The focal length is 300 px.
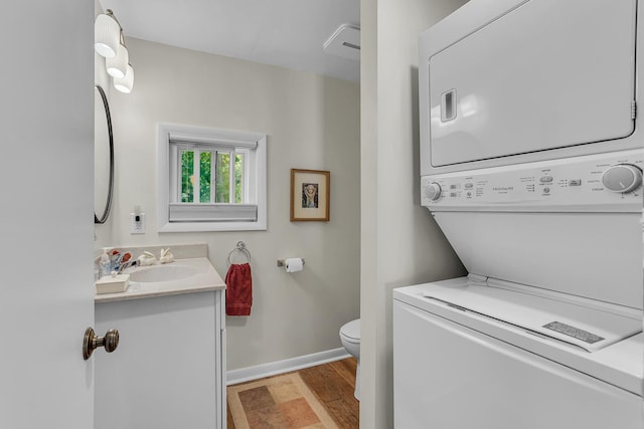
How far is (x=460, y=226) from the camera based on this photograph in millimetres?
1086

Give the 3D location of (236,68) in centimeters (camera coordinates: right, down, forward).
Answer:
(-65, -111, 230)

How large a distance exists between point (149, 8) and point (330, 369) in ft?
9.09

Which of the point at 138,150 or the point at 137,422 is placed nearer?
the point at 137,422

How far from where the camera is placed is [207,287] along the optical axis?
4.61 feet

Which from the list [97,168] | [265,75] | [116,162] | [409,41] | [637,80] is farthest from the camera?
[265,75]

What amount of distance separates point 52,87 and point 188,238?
174 cm

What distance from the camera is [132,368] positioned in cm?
133

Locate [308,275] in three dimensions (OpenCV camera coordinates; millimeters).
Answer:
(-114, 517, 2545)

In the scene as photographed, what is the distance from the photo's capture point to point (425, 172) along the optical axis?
114 centimetres

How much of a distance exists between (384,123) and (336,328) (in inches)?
79.5

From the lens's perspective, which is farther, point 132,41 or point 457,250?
point 132,41

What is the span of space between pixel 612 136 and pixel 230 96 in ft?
7.25

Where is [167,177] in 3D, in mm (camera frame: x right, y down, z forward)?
(-1078, -260, 2109)

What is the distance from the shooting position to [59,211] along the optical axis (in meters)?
0.57

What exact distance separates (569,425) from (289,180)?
6.98 ft

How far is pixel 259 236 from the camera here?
2.37m

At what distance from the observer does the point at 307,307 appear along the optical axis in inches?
100

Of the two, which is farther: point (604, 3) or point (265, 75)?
point (265, 75)

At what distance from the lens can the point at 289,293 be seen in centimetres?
247

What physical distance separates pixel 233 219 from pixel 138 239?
25.4 inches

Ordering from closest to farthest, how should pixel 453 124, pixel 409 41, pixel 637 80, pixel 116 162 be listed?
pixel 637 80, pixel 453 124, pixel 409 41, pixel 116 162

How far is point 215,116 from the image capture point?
88.1 inches
